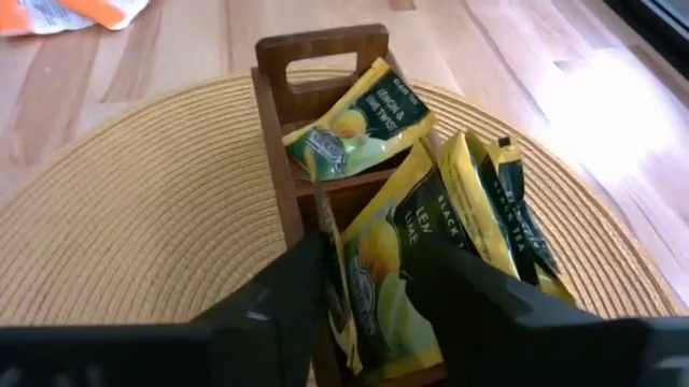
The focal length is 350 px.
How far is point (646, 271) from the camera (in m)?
0.18
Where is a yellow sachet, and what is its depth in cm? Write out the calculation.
Location: (379, 118)
Opposite edges: (317, 166), (410, 89)
Size in the image = √((410 − 317)² + (166 − 89)²) = 121 px
Actual size ≈ 6.0 cm
Distance from the camera = focal length × actual size / size in the image = 350 × 6.0 / 121 = 17.4 cm
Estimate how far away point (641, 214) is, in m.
0.20
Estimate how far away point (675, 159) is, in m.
0.23
